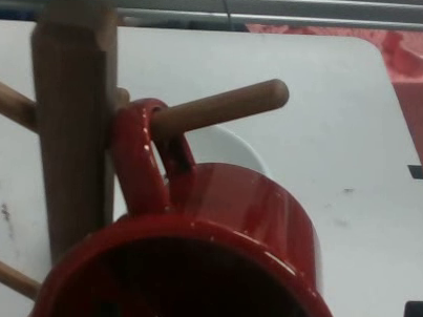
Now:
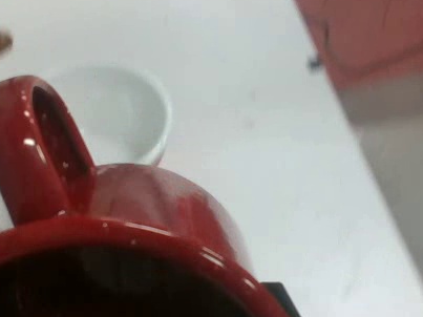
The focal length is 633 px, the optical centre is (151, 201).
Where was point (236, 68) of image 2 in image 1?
[331, 159]
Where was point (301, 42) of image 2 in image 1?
[404, 145]
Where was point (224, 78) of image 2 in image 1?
[317, 166]
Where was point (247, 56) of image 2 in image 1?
[344, 148]
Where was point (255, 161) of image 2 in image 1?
[347, 265]
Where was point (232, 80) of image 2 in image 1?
[326, 170]
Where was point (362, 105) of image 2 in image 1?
hidden
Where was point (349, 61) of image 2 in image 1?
hidden
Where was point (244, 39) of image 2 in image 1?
[341, 129]
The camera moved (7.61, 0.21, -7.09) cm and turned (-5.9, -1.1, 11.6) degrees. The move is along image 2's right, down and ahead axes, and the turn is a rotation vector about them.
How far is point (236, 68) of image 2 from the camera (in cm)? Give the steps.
Same point in image 1: (331, 159)
Lens distortion: small
Without the rotation = (331, 159) rotated by (5.9, 1.1, -11.6) degrees = (328, 55)
Parallax in x = 328 − 236 = 92 px
Pixels from centre = 328 − 151 = 177 px
Depth = (focal length × move right − pixels from centre × move ahead) / parallax = (633 × 7.61 − 177 × (-7.09)) / 92 = (4817.13 − (-1254.93)) / 92 = 6072.06 / 92 = 66.0 cm
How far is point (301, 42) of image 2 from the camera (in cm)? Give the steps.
Same point in image 1: (404, 145)
Lens distortion: small
Without the rotation = (404, 145) rotated by (5.9, 1.1, -11.6) degrees = (399, 25)
Parallax in x = 399 − 301 = 98 px
Pixels from centre = 399 − 151 = 248 px
Depth = (focal length × move right − pixels from centre × move ahead) / parallax = (633 × 7.61 − 248 × (-7.09)) / 98 = (4817.13 − (-1758.32)) / 98 = 6575.45 / 98 = 67.1 cm
